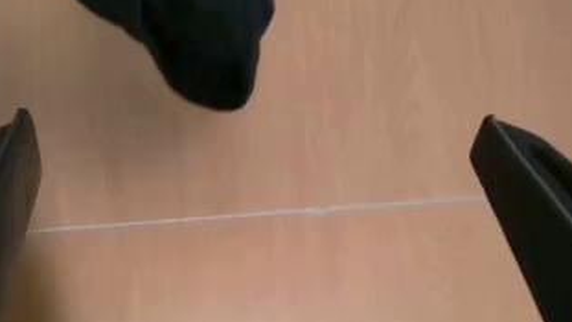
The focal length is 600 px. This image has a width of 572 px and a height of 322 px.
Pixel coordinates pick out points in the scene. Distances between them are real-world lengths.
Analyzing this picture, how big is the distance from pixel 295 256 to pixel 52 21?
405 mm

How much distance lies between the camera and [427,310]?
28.78 inches

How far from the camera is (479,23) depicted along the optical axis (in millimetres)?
760

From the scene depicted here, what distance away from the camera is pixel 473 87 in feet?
2.477

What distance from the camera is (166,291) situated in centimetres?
68.8

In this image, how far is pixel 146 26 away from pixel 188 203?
34.6 cm

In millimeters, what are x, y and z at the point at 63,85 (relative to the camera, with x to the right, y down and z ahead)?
(-265, -90, 684)

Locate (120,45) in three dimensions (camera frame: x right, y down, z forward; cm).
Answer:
(-19.8, -13.9, 69.5)

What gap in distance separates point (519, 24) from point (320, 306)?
42.1 centimetres

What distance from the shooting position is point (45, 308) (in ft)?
2.185

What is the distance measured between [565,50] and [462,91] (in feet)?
0.460

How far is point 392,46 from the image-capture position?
74.3 cm

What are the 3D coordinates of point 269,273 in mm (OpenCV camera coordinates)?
(-20, 133, 707)

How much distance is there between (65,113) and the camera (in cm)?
68.3

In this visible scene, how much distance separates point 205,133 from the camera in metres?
0.705

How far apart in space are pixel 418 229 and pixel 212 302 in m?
0.261

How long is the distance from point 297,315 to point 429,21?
0.391 meters

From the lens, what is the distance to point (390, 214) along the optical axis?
28.81 inches
